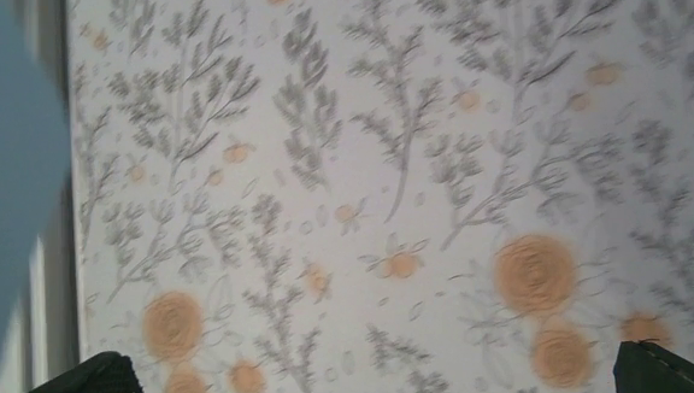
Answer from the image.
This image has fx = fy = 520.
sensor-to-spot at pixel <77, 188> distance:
33.4cm
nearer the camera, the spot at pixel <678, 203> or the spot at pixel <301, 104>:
The spot at pixel <678, 203>
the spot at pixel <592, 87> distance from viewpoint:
25.4cm
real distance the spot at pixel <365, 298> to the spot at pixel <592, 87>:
15.8cm
